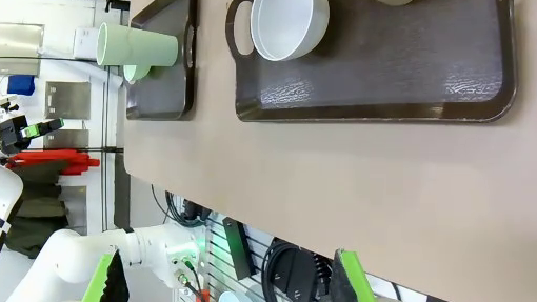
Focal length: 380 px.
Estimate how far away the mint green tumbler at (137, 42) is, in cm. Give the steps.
Actual span: about 7.3 cm
Edges: (137, 29), (137, 65)
Span in the image = 65 - 29 = 36 px
Distance from the camera = focal length * actual span / span in the image = 380 * 7.3 / 36 = 77.1 cm
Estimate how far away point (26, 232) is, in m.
3.649
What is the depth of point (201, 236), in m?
0.986
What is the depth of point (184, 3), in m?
0.756
